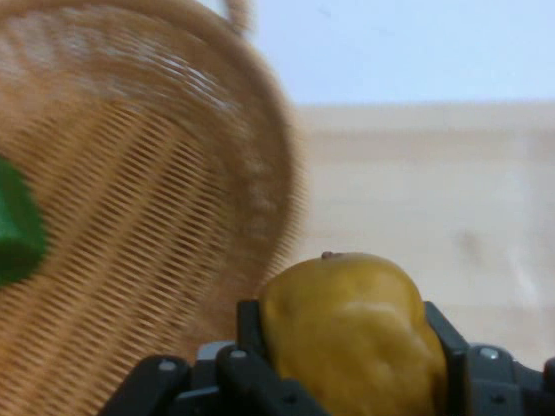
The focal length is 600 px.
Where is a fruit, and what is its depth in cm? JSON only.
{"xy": [353, 338], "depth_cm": 14.7}
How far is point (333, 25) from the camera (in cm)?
44.7
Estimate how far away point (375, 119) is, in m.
0.422
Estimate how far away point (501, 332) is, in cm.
37.3
